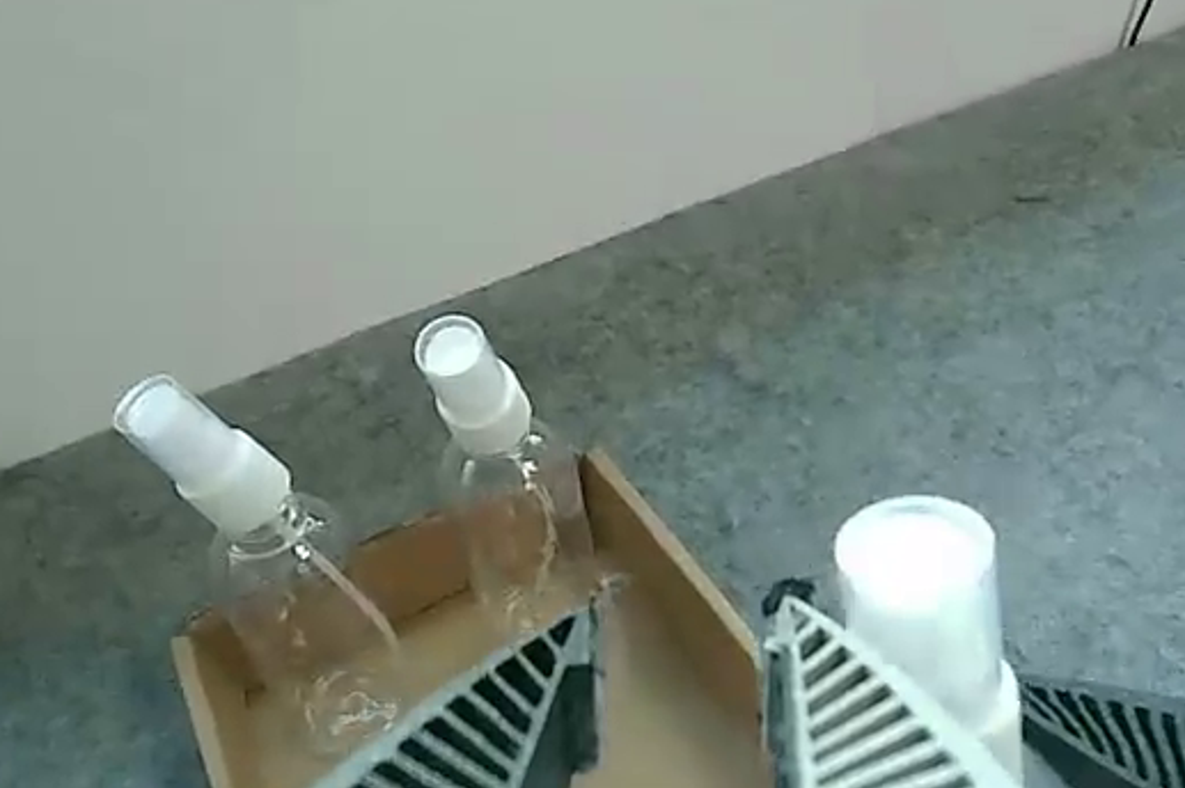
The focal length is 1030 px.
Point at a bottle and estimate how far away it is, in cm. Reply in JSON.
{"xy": [317, 640], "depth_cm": 31.0}
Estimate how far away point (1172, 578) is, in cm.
36.0
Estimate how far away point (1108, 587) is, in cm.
35.9
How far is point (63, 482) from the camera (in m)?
0.438
